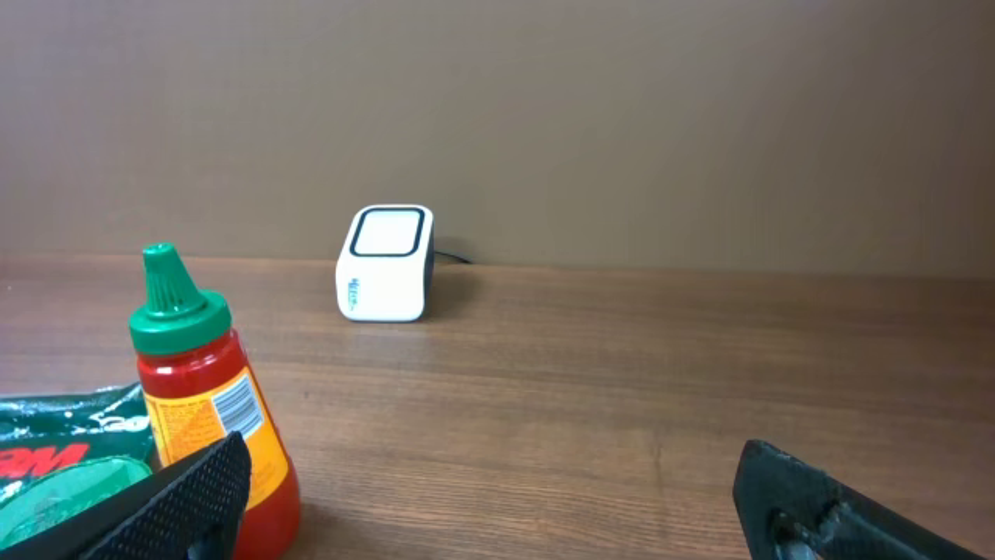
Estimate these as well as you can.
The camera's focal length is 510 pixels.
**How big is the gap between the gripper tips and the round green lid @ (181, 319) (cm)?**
About 18.6 cm

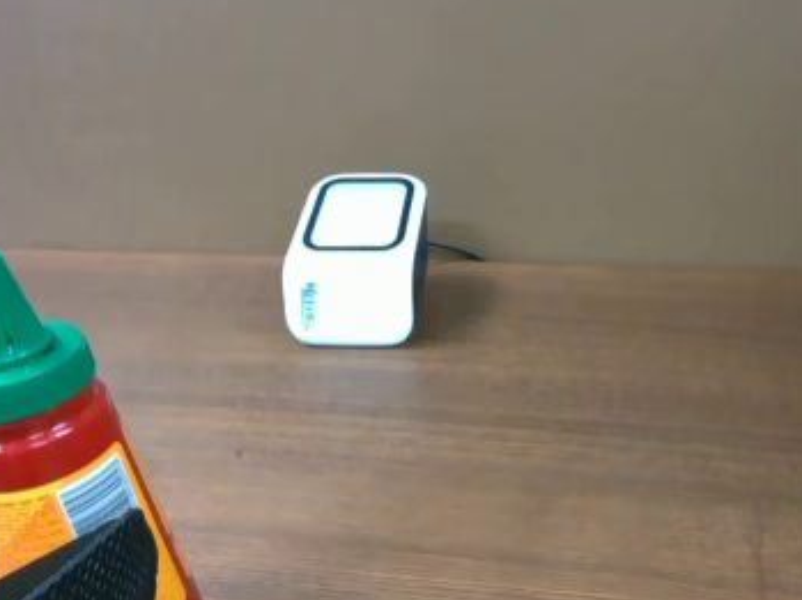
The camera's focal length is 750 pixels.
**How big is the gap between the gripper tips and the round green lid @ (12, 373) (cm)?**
About 17.9 cm

